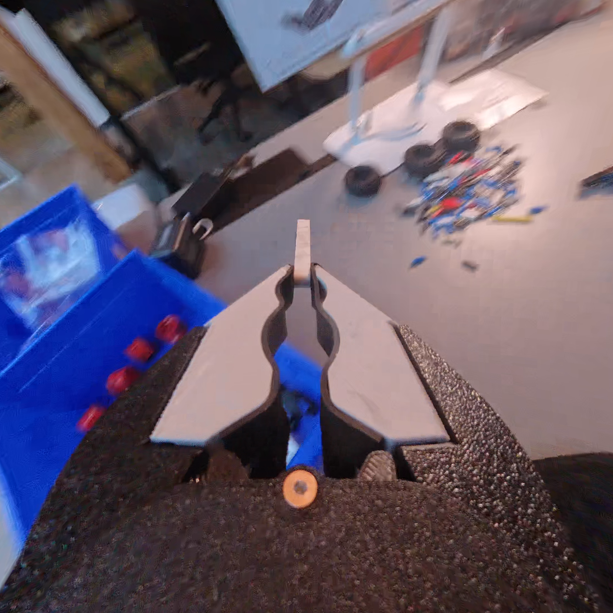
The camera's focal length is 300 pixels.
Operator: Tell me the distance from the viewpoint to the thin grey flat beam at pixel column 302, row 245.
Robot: around 5.9 inches
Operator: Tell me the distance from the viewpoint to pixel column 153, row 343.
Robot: around 15.8 inches
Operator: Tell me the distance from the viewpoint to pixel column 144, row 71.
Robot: around 134.6 inches
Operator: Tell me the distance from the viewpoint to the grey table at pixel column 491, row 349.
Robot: around 10.8 inches
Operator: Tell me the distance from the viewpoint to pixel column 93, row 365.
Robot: around 14.1 inches
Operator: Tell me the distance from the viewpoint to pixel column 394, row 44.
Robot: around 67.0 inches
